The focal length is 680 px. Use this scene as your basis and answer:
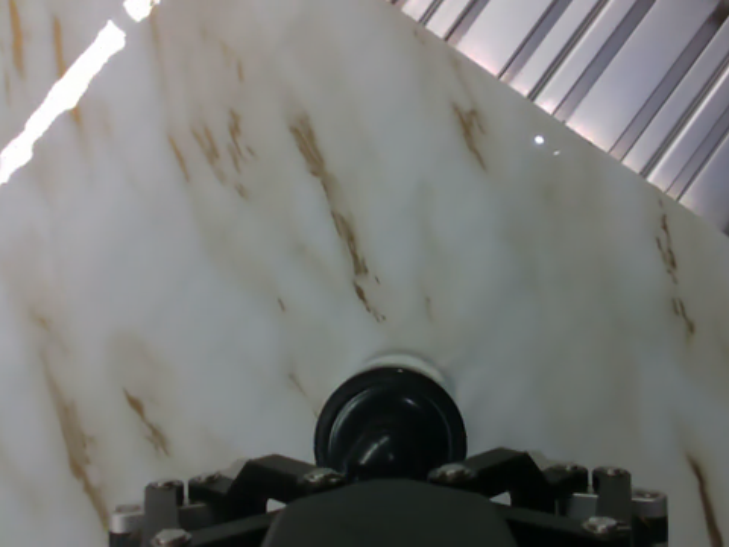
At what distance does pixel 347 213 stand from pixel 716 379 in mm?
235

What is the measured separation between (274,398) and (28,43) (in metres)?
0.260

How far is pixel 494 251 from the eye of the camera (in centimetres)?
40.1

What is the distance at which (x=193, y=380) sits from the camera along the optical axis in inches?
16.17

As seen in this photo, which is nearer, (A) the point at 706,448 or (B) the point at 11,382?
(A) the point at 706,448

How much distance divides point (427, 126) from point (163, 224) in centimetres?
16.8

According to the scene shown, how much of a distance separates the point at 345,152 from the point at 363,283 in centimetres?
7.9

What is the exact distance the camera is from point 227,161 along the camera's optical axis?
1.361ft

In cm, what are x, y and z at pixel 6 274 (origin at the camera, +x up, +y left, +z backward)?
(0.0, 21.2, -42.1)

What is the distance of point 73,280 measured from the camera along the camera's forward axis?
41.8cm

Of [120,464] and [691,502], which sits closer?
[691,502]

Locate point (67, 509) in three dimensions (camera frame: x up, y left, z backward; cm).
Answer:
(-13.7, 17.2, -41.3)

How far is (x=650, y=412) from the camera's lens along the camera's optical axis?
0.390 meters

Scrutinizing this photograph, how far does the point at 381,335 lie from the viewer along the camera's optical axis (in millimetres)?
404

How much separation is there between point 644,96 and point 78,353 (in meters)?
0.368

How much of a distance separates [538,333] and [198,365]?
0.658 feet

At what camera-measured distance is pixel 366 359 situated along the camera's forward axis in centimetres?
40.4

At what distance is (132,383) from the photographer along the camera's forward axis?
413 mm

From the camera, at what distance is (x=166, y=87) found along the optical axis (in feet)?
1.375

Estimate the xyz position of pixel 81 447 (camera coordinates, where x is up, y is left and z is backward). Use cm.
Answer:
(-10.2, 16.5, -41.4)

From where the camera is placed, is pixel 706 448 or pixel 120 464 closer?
pixel 706 448
